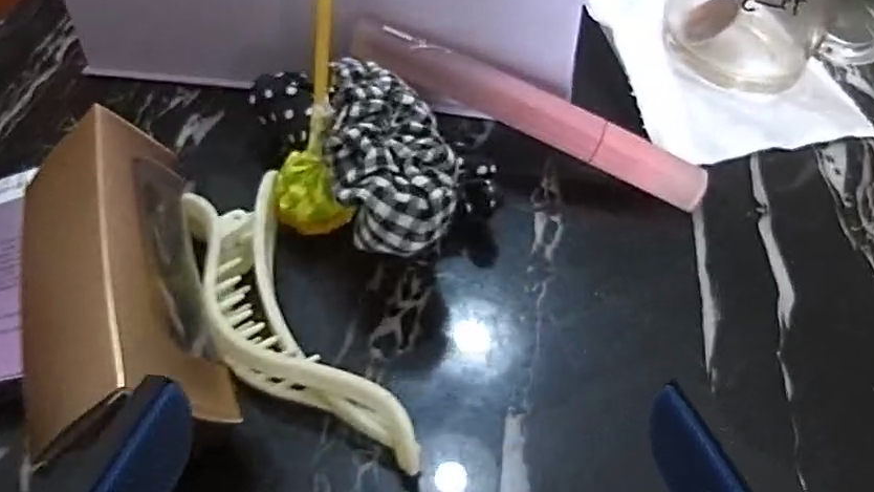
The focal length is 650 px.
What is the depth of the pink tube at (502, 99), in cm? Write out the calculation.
Physical span ≈ 13.0 cm
Opposite edges: (354, 32), (705, 191)
Apparent span = √((705 − 354)² + (191 − 32)²) = 385 px
Depth = focal length × physical span / apparent span = 650 × 13.0 / 385 = 21.9 cm
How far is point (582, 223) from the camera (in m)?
0.207
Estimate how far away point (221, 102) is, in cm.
25.5
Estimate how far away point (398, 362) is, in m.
0.176
